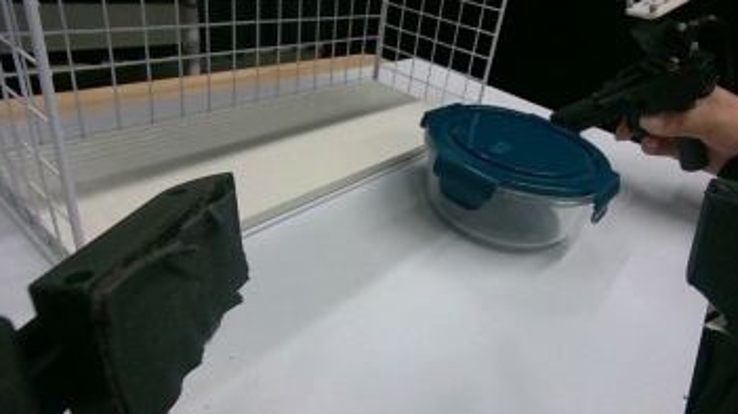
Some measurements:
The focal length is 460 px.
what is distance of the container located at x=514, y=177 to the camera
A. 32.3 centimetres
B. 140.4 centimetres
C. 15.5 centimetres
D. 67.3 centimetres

A

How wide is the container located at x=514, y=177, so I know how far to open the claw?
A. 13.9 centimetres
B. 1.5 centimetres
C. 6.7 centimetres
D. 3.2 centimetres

A

